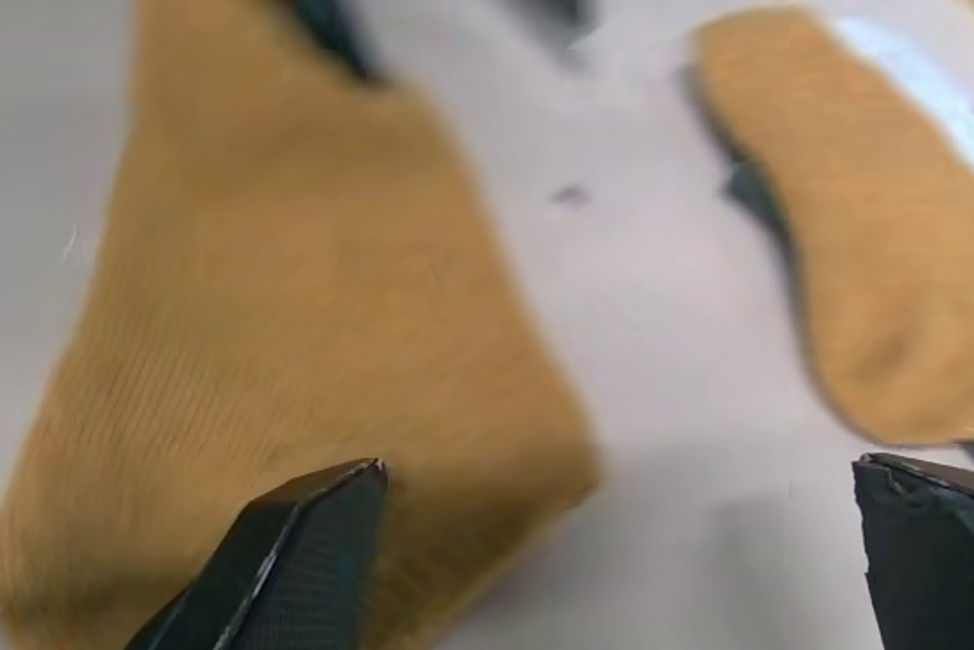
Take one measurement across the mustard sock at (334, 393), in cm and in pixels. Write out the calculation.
True span ≈ 8.9 cm
Edges: (77, 325), (596, 463)
Span in the image = √((596 − 77)² + (463 − 325)²) = 537 px
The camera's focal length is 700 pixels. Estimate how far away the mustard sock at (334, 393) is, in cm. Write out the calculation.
Depth = focal length × true span / span in the image = 700 × 8.9 / 537 = 11.6 cm
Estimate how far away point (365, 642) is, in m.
0.100
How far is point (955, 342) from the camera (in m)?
0.180
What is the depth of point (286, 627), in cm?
6.8
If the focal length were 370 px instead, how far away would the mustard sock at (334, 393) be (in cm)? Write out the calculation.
Depth = focal length × true span / span in the image = 370 × 8.9 / 537 = 6.1 cm
